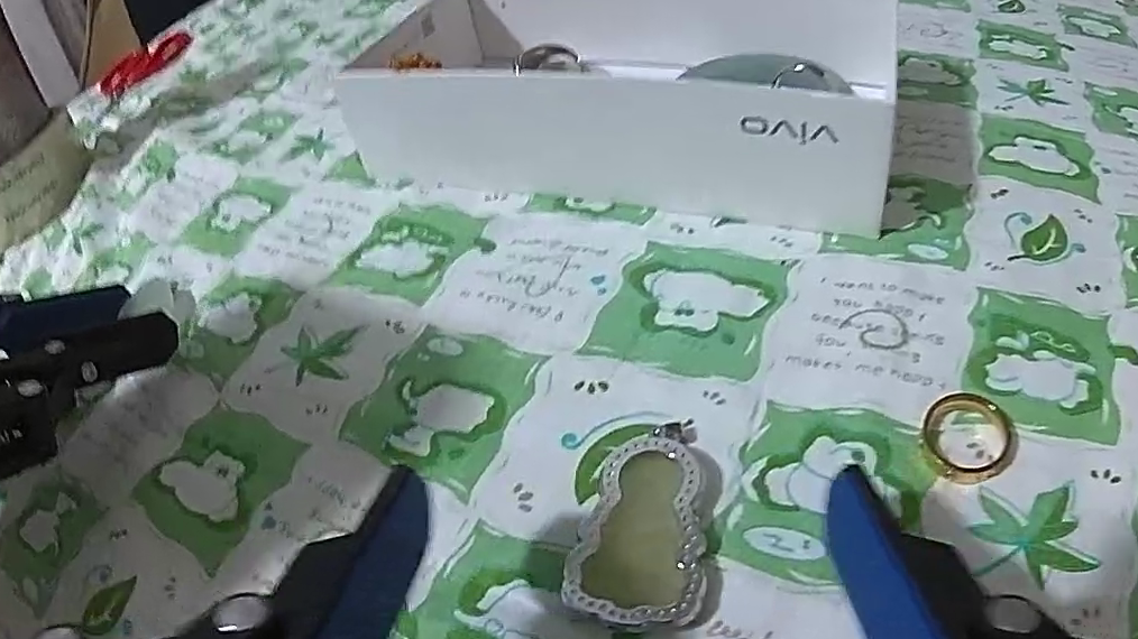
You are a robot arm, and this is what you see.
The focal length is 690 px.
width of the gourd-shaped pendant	2.4 centimetres
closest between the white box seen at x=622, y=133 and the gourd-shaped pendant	The gourd-shaped pendant
